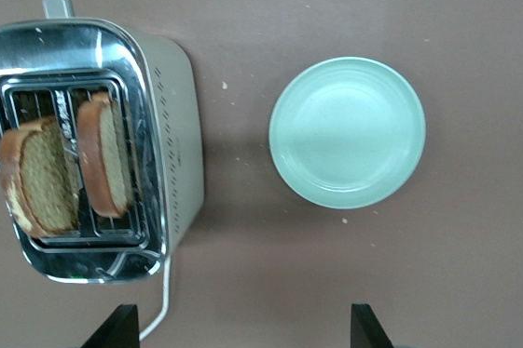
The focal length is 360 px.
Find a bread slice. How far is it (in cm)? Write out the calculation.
Location: (36, 171)
Edge pixels: (23, 125), (57, 233)
Size in pixels = √((57 - 23)² + (233 - 125)²) = 113 px
Actual size ≈ 10.0 cm
Depth = focal length · actual size / size in pixels = 360 · 10.0 / 113 = 31.9 cm
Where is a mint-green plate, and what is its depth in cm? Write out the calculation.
Location: (347, 123)
Edge pixels: (269, 132), (424, 132)
Size in pixels = 424 - 269 = 155 px
Actual size ≈ 20.0 cm
Depth = focal length · actual size / size in pixels = 360 · 20.0 / 155 = 46.5 cm
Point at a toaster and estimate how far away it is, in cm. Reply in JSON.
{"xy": [40, 69], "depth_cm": 30.4}
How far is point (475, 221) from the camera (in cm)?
51.9
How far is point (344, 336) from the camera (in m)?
0.58
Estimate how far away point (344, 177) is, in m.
0.50
